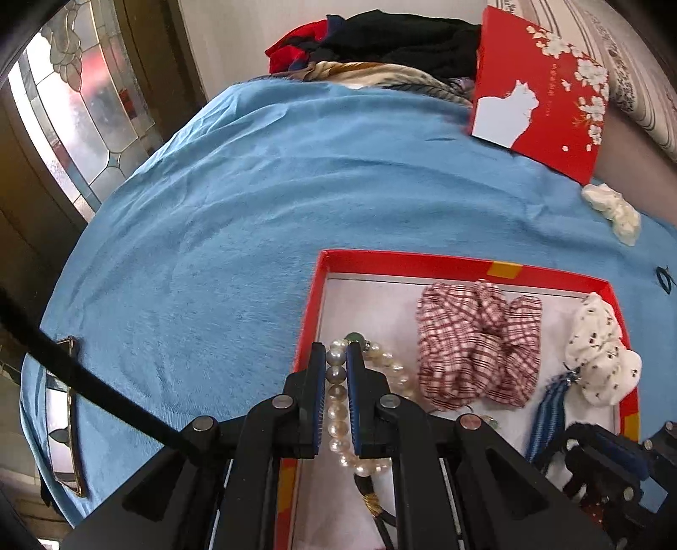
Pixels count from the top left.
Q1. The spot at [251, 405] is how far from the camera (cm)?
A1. 13.4 cm

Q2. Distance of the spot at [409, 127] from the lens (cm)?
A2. 29.7 cm

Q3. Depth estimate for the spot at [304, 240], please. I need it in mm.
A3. 198 mm

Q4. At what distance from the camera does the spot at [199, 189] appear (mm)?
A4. 251 mm

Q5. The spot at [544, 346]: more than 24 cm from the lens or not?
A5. Nope

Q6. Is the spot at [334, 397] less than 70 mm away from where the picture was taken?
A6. Nope

